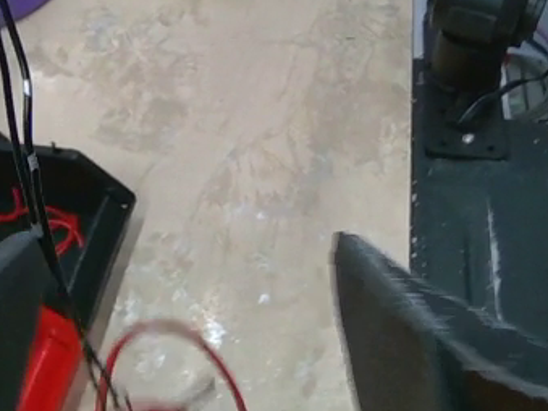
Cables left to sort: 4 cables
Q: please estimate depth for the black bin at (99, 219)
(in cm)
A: 48.9 centimeters
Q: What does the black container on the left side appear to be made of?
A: The container appears to be made of plastic.
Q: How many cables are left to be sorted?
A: There are 4 cables left to be sorted.
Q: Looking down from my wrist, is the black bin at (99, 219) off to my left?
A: Yes
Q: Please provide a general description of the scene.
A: The photo shows a worn, pale work surface with scuffs and stains, viewed from above. A black container with red items inside is at the left, a red cable loops along the bottom edge, and dark equipment is mounted on a black surface at the right. Dark, blurred gripper fingers appear at the lower edges of the view.
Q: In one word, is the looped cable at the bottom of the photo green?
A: Red.
